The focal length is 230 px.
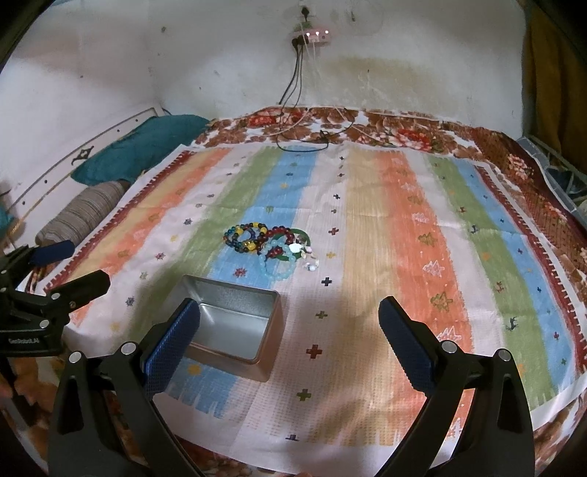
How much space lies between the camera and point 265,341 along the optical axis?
21.1 cm

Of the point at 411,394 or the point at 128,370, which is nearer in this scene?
the point at 128,370

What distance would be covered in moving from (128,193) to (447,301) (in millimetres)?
943

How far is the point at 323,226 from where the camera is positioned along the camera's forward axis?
17.08 inches

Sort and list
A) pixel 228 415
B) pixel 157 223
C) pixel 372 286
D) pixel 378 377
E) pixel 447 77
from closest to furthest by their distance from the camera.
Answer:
pixel 228 415, pixel 378 377, pixel 372 286, pixel 157 223, pixel 447 77

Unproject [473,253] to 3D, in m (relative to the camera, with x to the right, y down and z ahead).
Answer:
(0.358, 0.027, 0.342)

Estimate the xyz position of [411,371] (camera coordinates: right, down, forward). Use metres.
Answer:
(0.048, 0.053, 0.071)

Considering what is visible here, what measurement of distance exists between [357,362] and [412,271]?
7.25 inches

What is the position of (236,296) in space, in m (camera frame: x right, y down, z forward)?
(-0.073, 0.073, 0.282)

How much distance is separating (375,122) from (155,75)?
1.300 metres

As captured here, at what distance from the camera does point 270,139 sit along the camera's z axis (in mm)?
844

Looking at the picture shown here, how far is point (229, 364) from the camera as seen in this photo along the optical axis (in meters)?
0.215

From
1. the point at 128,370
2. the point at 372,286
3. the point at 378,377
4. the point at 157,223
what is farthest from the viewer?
the point at 157,223

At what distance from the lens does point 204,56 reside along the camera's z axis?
2.709 feet

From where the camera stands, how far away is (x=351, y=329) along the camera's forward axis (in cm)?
27.3

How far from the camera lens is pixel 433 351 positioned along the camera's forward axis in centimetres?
6.4

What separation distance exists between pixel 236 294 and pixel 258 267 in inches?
3.89

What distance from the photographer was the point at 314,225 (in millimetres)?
437

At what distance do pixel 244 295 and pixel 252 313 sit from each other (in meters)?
0.037

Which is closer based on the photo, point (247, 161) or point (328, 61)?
point (247, 161)

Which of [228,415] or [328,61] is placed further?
[328,61]

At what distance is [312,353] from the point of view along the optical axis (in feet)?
0.829

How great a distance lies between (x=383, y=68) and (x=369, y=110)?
0.229m
